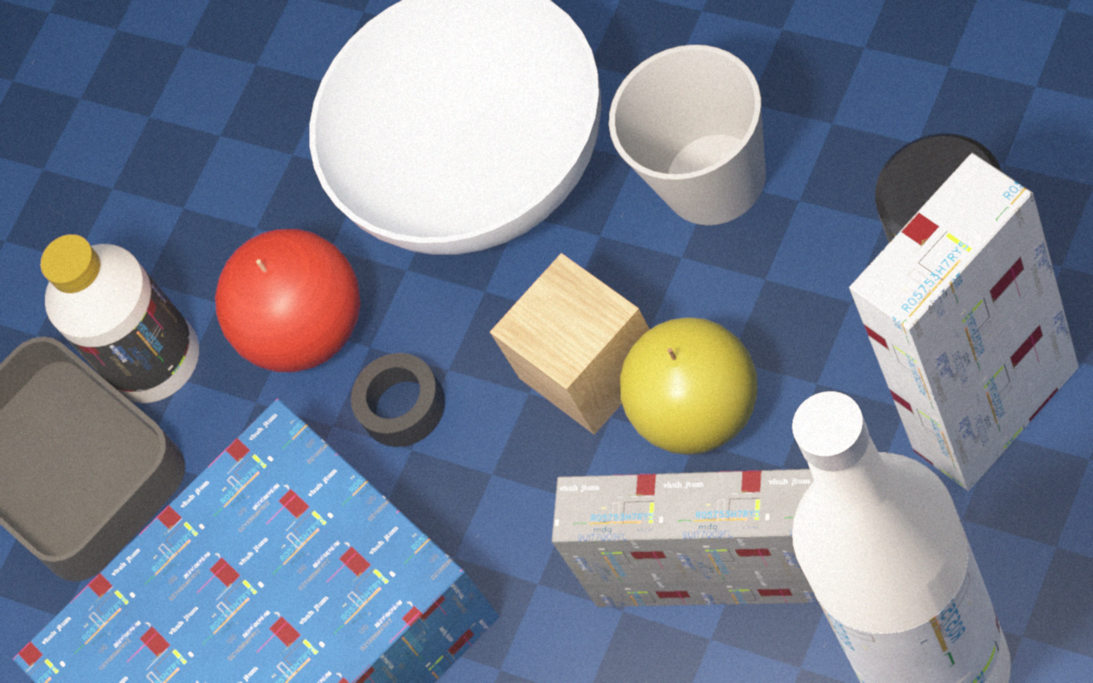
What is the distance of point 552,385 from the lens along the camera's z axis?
5.301ft

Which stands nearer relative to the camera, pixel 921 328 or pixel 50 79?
pixel 921 328

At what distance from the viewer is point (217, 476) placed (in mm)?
1620

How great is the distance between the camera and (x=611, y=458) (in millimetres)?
1636

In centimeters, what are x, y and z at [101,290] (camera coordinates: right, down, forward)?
(-24.6, -2.8, 164.9)

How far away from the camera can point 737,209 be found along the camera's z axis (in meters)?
1.673

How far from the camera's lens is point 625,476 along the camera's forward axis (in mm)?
1524

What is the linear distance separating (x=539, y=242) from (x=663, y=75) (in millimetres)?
124

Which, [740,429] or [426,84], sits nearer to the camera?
[740,429]

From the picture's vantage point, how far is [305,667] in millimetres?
1554

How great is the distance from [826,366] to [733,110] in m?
0.161

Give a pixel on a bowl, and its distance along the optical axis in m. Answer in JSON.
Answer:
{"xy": [457, 121], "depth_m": 1.758}

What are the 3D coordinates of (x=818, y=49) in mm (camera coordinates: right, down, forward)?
(157, -168, 1718)

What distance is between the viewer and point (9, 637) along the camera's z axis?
168.9 centimetres

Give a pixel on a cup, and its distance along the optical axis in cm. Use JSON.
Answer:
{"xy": [693, 131], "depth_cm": 170.3}

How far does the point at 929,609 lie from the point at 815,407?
0.148 meters

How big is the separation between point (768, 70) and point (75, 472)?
46.3cm

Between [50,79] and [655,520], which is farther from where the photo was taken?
[50,79]

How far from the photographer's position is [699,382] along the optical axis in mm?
1569
